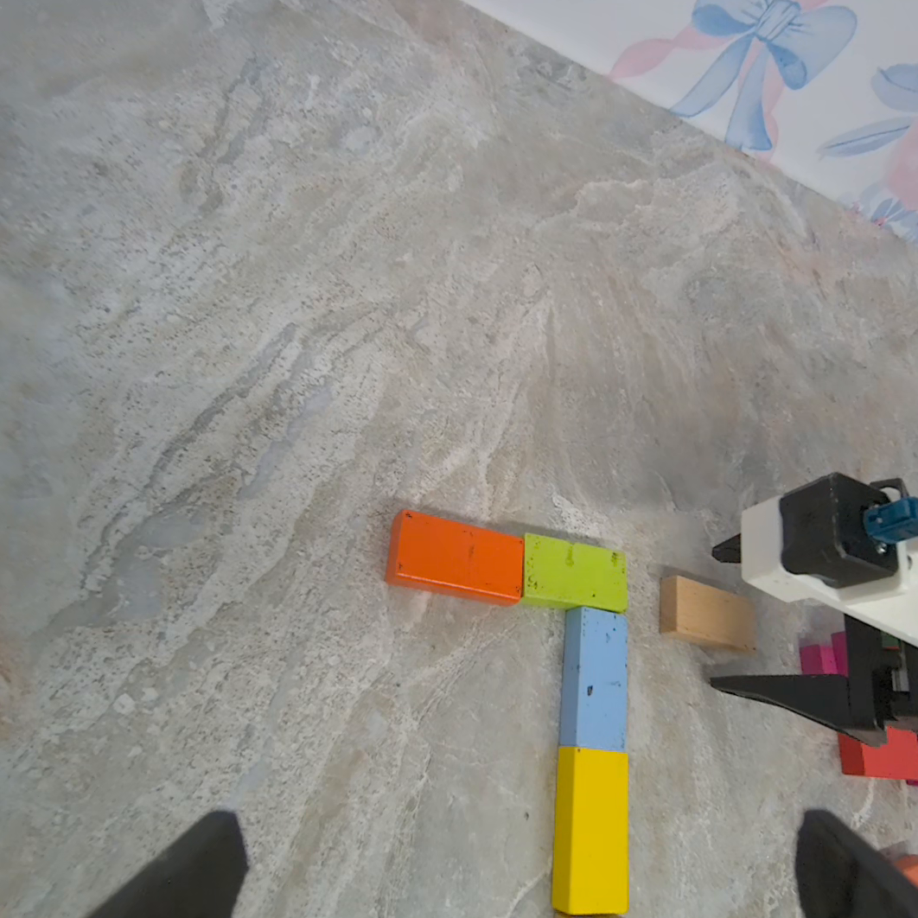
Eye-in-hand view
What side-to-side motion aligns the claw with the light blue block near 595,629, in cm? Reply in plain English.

Taken left-right from the claw, the light blue block near 595,629 is located 3.6 cm right.

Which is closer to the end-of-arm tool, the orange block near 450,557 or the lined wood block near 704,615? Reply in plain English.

Between the orange block near 450,557 and the lined wood block near 704,615, my fingertips are closest to the orange block.

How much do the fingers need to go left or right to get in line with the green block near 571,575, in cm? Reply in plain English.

The lateral shift required before the jaws line up with the green block near 571,575 is 2.5 cm right.

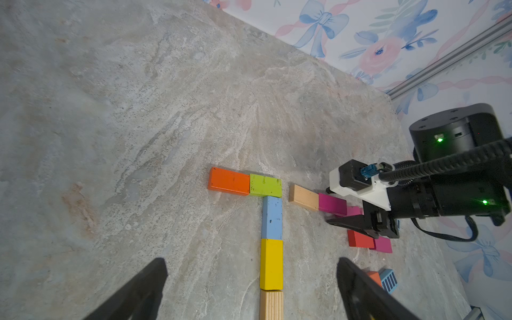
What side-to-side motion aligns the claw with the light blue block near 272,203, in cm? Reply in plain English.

Taken left-right from the claw, the light blue block near 272,203 is located 3.3 cm right.

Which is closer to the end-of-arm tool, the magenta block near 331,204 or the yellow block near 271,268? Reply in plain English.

Between the magenta block near 331,204 and the yellow block near 271,268, my fingertips are closest to the yellow block.

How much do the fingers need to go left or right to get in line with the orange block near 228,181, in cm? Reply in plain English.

The lateral shift required before the jaws line up with the orange block near 228,181 is 3.4 cm left.

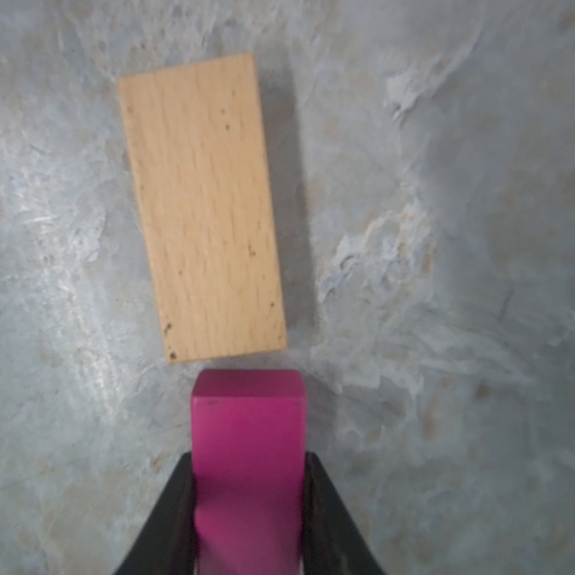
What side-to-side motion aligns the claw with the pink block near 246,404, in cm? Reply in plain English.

Taken left-right from the claw, the pink block near 246,404 is located 0.3 cm left.

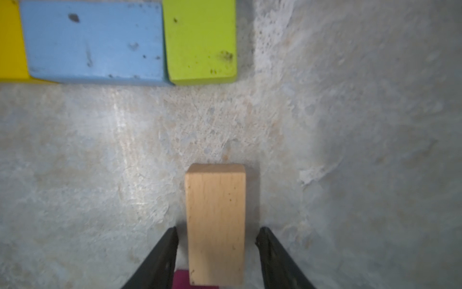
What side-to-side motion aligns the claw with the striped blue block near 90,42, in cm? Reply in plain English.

Taken left-right from the claw, the striped blue block near 90,42 is located 5.7 cm left.

